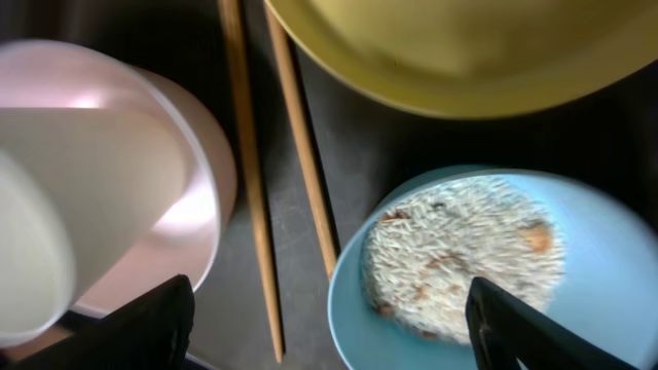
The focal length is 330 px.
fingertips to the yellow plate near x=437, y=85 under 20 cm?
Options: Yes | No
Yes
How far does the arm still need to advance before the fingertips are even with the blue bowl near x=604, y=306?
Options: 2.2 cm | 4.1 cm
4.1 cm
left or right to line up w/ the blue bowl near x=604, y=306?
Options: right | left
right
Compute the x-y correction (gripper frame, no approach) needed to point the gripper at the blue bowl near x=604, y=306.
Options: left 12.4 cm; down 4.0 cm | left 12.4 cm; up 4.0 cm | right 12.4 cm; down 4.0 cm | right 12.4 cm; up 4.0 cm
right 12.4 cm; down 4.0 cm
